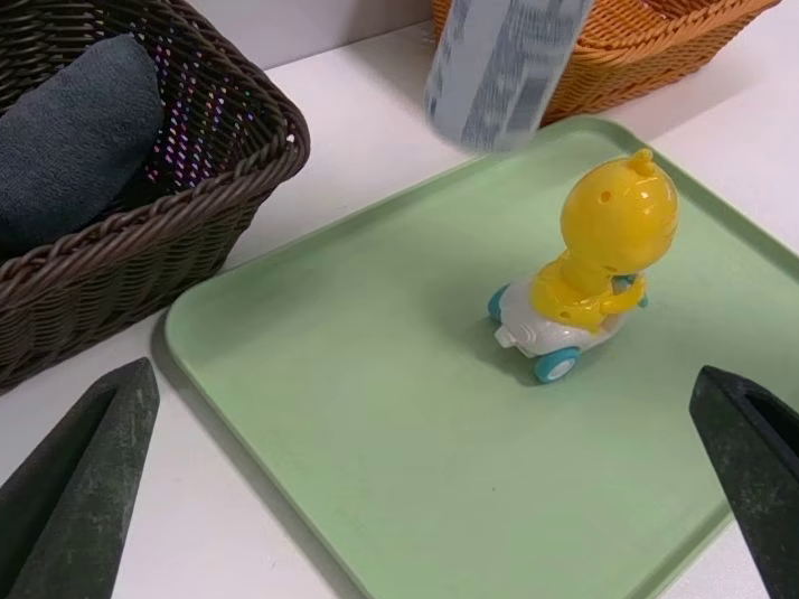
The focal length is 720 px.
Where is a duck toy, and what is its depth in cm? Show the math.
Location: (563, 309)
Edge pixels: (527, 356), (664, 172)
Size in the image = √((664 − 527)² + (356 − 172)²) = 229 px
Real size ≈ 11.0 cm
Distance from the camera = focal length × real size / size in the image = 720 × 11.0 / 229 = 34.6 cm
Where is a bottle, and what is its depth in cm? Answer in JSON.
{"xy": [508, 37], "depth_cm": 26.5}
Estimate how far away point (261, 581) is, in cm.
31.7
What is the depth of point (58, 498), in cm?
8.8
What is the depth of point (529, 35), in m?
0.26
